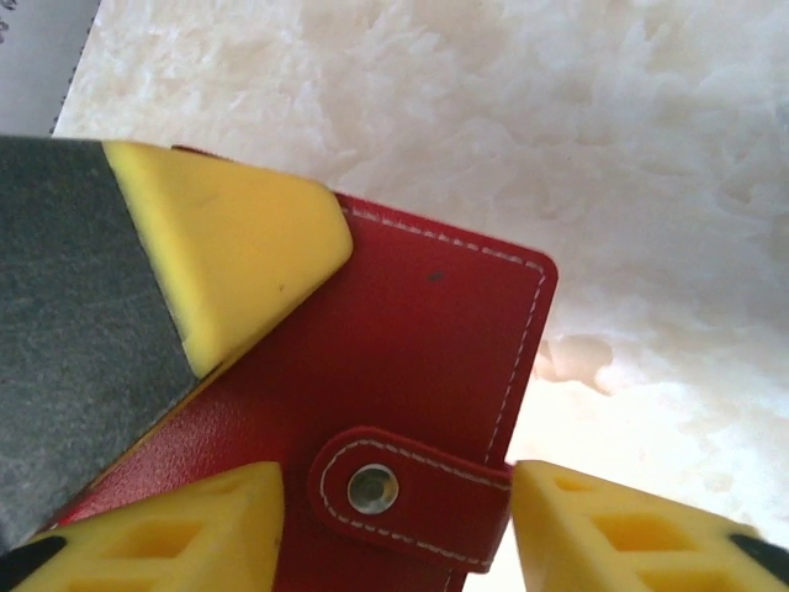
The in-plane displacement between the gripper axis and the red card holder at pixel [398, 370] amounts to 0.0cm to the right and 1.9cm up.
Looking down the gripper's axis, the fingertips are behind the red card holder at pixel [398, 370] by 1.0cm.
